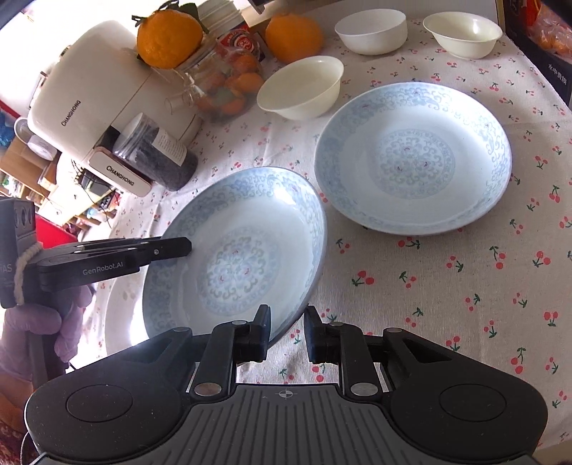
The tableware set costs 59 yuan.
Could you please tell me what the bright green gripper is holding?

The gripper is black; it's holding a plate.

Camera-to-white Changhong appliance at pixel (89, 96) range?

266 millimeters

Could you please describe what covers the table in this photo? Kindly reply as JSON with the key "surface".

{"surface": "a pale tablecloth with a small red floral print"}

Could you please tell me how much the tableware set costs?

59 yuan

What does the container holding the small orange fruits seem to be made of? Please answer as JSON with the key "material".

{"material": "clear glass or plastic"}

